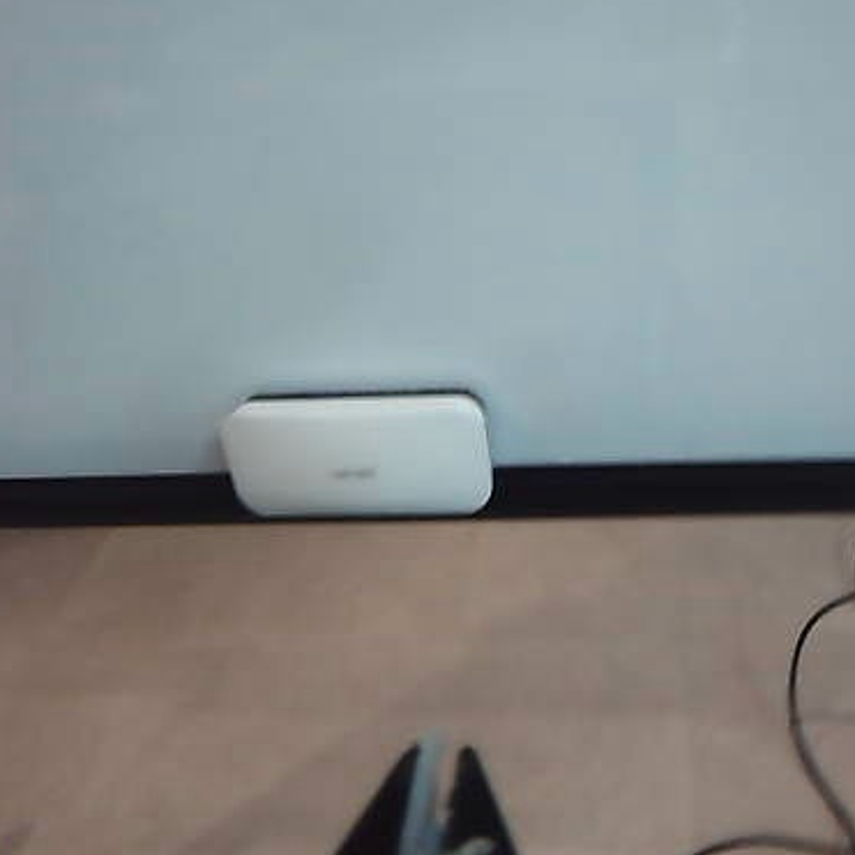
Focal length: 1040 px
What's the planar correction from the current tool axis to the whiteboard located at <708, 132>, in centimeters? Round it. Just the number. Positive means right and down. (7, 7)
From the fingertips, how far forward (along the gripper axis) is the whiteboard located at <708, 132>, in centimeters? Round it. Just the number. 36
